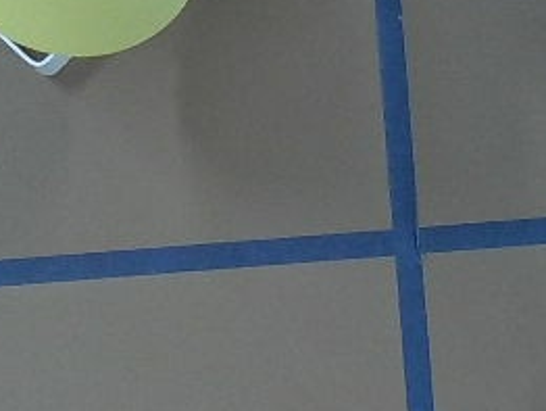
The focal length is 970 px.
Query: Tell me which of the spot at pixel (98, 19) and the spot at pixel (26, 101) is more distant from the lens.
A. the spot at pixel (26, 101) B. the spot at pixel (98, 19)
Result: A. the spot at pixel (26, 101)
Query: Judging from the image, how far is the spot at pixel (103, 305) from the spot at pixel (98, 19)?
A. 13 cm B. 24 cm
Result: A. 13 cm
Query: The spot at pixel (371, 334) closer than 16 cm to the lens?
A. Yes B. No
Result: B. No
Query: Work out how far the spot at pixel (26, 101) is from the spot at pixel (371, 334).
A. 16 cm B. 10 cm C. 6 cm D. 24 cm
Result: A. 16 cm
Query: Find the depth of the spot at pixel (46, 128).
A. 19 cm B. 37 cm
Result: B. 37 cm
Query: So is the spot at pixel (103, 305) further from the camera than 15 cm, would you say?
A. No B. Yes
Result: B. Yes
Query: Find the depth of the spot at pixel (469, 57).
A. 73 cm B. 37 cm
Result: B. 37 cm
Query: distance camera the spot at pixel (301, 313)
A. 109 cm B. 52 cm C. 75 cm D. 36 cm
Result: D. 36 cm
